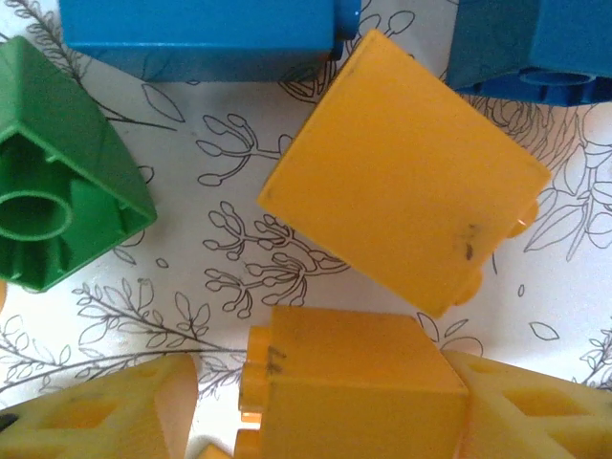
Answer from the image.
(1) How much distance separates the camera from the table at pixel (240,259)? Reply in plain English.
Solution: The scene depth at the table at pixel (240,259) is 0.093 m.
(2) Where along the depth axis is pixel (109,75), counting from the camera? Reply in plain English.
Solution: From where the picture was taken, pixel (109,75) is about 0.082 m away.
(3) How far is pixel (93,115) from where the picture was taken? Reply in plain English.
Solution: The scene depth at pixel (93,115) is 0.078 m.
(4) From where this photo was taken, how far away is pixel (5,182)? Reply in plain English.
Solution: Relative to the camera, pixel (5,182) sits at a depth of 0.064 m.
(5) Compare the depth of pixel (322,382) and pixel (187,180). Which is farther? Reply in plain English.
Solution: Depth comparison of pixel (322,382) and pixel (187,180): the farther is pixel (187,180).
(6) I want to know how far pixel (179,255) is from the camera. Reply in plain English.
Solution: In camera coordinates, pixel (179,255) has a depth of 0.092 m.
